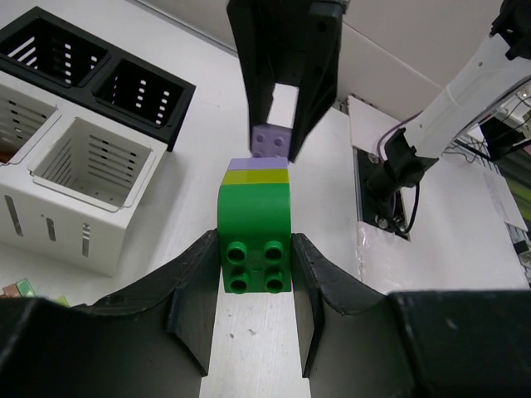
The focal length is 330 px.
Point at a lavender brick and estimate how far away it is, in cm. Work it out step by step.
Pixel: (271, 143)
Opposite edges: (251, 139), (289, 143)
Size in the image = sqrt((289 - 251)^2 + (143 - 139)^2) = 38 px
Real size: about 3.3 cm
Depth = focal length * real size / size in the image = 330 * 3.3 / 38 = 28.7 cm
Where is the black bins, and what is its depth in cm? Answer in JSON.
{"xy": [100, 70], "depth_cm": 34.8}
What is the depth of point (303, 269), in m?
0.10
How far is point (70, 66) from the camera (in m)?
0.39
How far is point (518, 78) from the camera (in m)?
0.41
